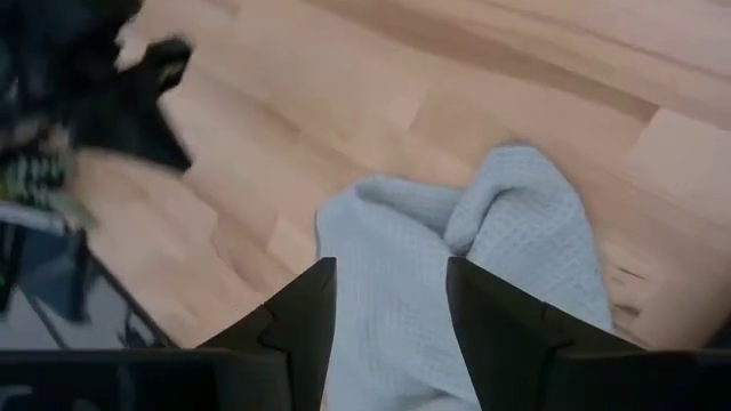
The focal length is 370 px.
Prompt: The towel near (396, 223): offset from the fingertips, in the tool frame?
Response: 1.6 cm right, then 5.9 cm down, then 17.4 cm forward

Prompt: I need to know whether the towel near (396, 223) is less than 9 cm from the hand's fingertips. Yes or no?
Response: no

